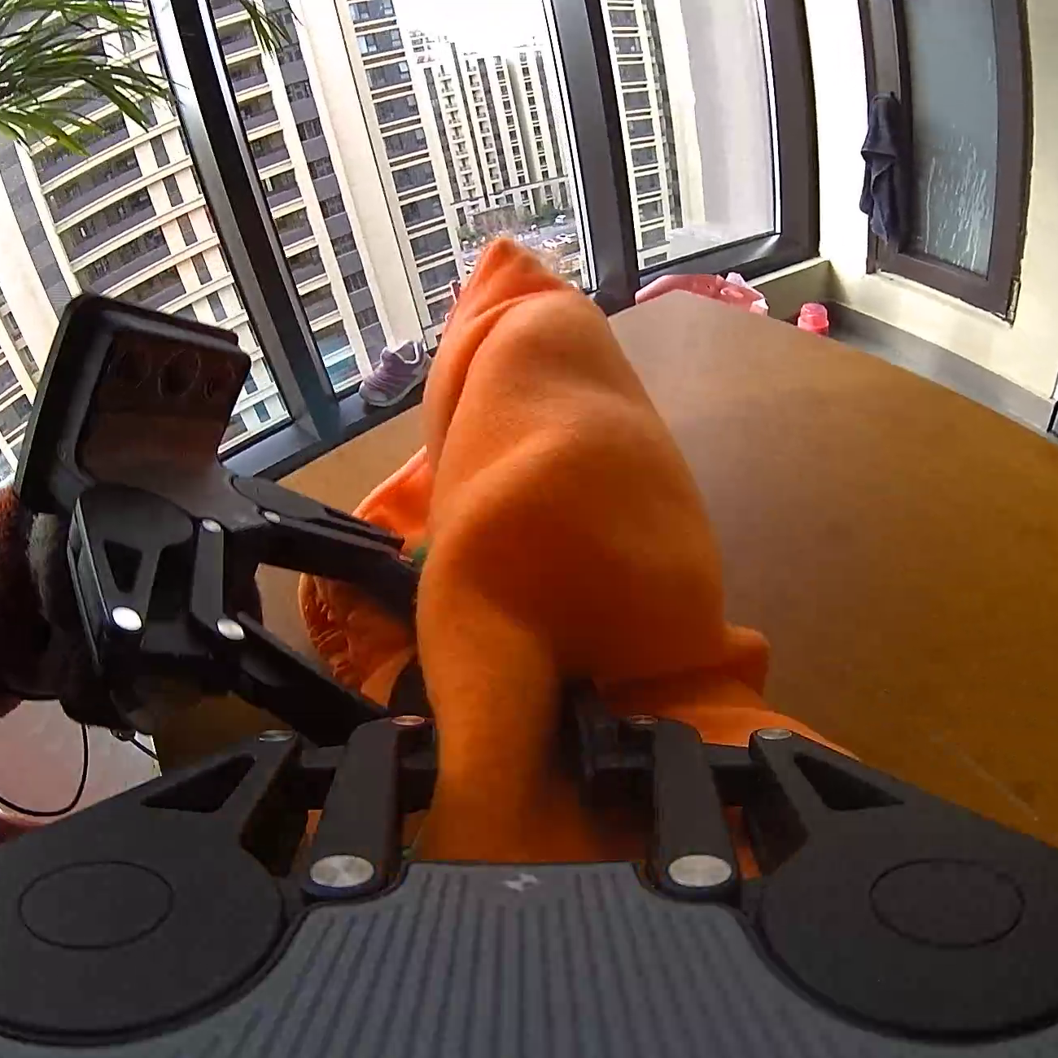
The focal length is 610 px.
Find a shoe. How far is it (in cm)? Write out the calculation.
Pixel: (402, 365)
Opposite edges: (363, 400), (422, 348)
Apparent size = √((422 − 363)² + (400 − 348)²) = 79 px
Physical size ≈ 14.2 cm
Depth = focal length × physical size ÷ apparent size = 610 × 14.2 ÷ 79 = 109.6 cm
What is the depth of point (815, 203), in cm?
135.6
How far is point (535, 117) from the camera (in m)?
0.983
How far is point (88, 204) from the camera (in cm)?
68.2
